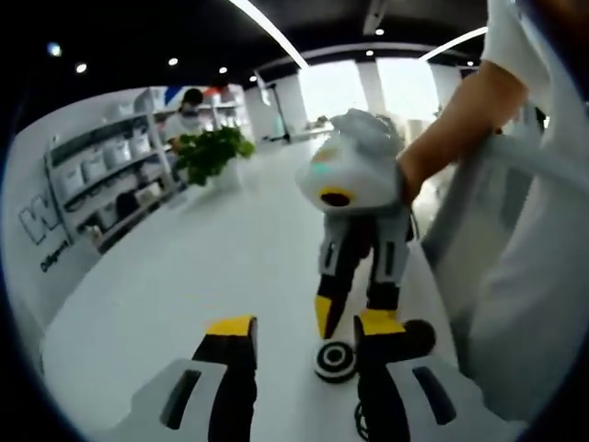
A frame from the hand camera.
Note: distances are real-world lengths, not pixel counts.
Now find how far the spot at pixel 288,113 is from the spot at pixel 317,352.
514.3 centimeters.

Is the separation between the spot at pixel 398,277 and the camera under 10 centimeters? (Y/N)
N.

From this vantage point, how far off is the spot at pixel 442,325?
14.5 centimeters.

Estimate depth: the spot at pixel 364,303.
20.3 centimeters.

